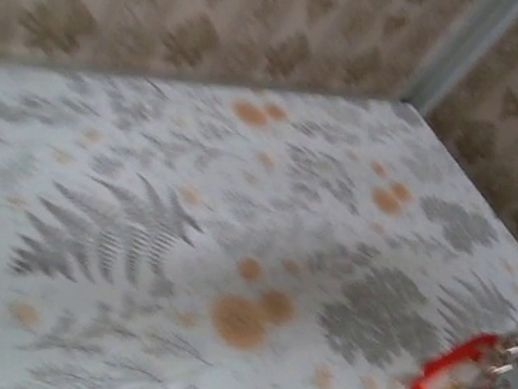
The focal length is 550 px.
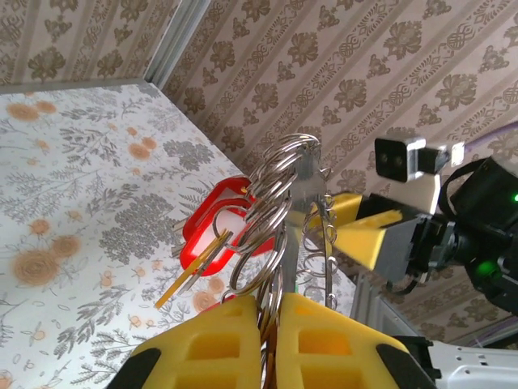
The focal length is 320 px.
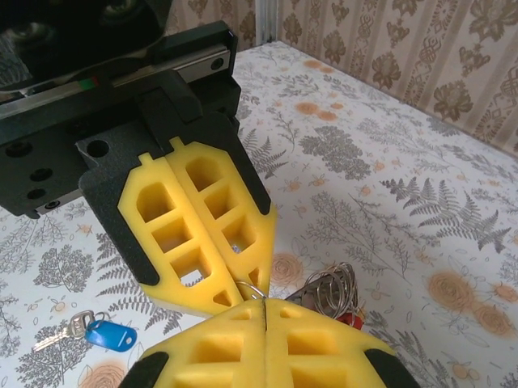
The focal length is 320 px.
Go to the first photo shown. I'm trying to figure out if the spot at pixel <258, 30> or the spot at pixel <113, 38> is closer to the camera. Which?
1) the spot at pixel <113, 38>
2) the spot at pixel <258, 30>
1
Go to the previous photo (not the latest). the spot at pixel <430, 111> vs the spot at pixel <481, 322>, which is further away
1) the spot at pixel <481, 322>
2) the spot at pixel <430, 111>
1
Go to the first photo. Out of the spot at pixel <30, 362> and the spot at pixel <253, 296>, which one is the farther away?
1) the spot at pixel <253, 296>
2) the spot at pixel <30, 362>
1
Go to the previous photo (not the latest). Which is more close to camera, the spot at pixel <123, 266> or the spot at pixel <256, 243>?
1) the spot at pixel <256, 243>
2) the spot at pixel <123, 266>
1
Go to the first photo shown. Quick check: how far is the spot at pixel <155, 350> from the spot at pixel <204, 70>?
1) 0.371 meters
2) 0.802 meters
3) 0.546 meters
1
